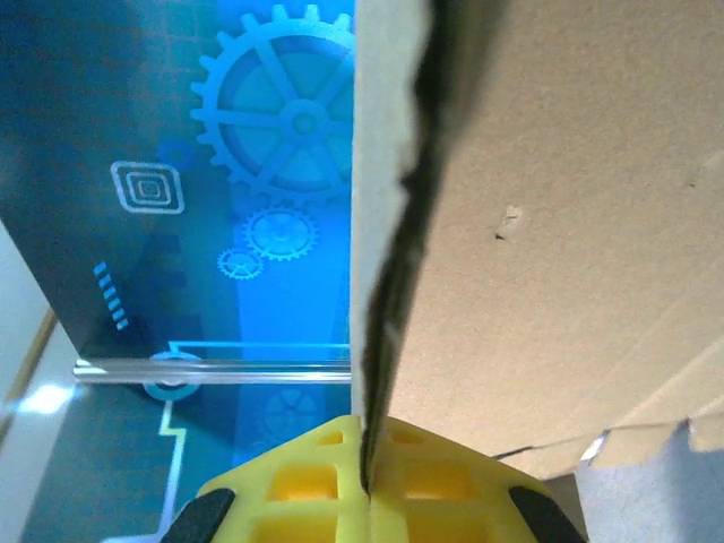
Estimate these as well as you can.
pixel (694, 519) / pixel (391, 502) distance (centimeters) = 67.7
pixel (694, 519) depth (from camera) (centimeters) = 53.7
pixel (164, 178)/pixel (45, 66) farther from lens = pixel (164, 178)
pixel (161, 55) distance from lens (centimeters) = 50.8
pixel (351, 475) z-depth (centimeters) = 6.8
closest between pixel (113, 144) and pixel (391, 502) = pixel (391, 502)
